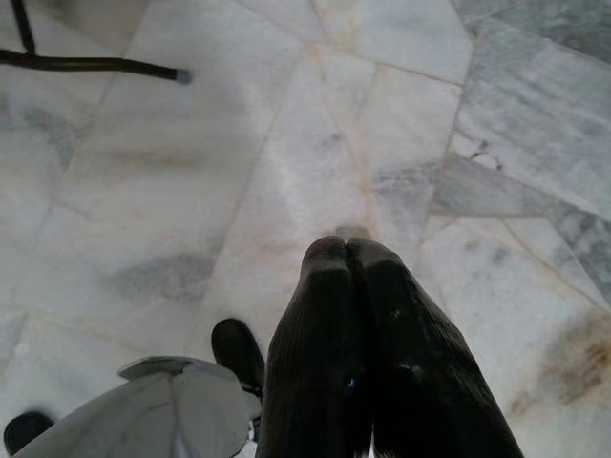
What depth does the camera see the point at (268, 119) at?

I'd say 73.5cm.

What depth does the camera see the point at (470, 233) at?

I'd say 69.8cm.

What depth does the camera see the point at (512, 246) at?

I'd say 69.5cm.

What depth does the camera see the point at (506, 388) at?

I'd say 65.2cm.

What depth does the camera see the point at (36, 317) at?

I'd say 66.1cm.

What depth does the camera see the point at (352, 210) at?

I'd say 70.2cm.

